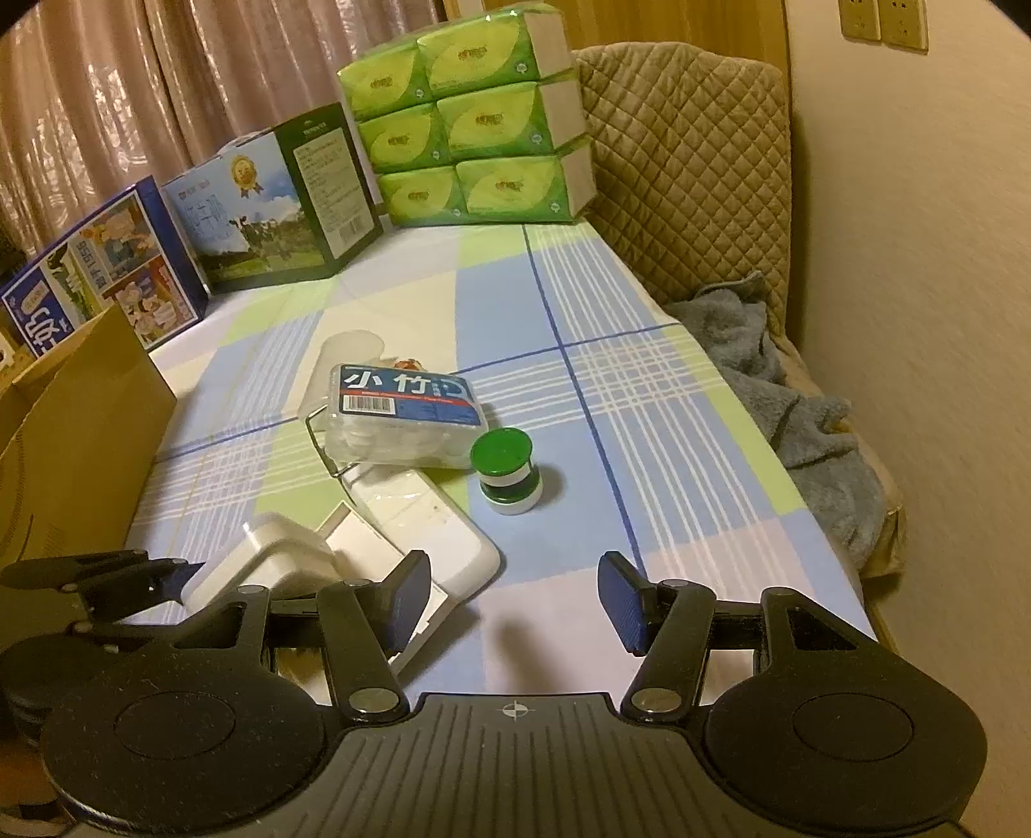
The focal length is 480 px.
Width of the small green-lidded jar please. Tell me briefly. Around 3 cm, I'd say.
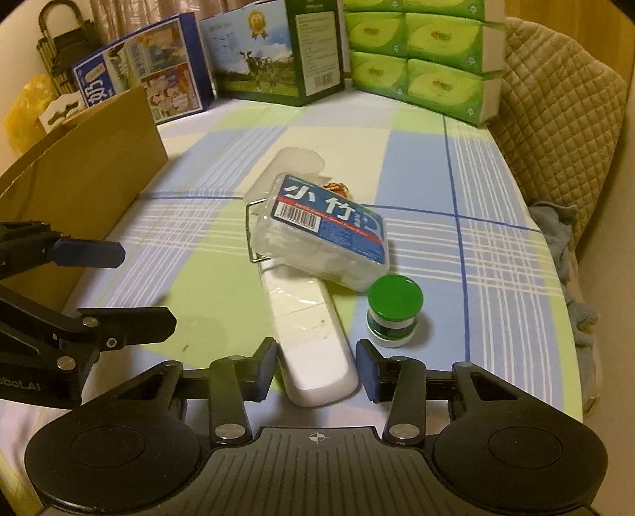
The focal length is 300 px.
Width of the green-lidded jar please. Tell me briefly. Around 3 cm, I'd say.
